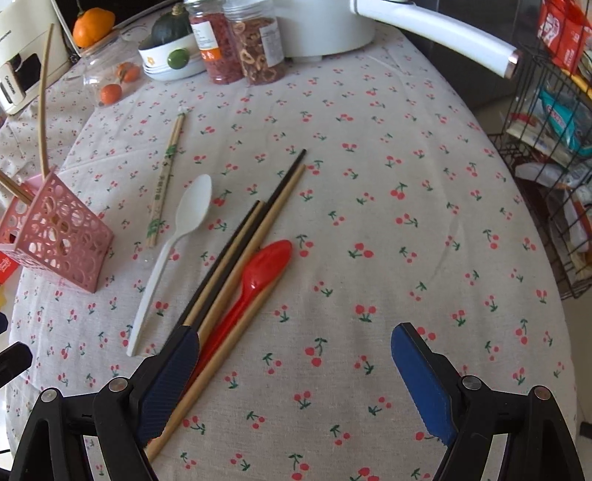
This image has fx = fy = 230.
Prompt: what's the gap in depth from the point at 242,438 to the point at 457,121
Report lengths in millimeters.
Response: about 103 mm

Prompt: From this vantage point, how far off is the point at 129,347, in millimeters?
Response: about 175 mm

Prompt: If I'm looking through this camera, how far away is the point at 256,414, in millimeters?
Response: about 149 mm

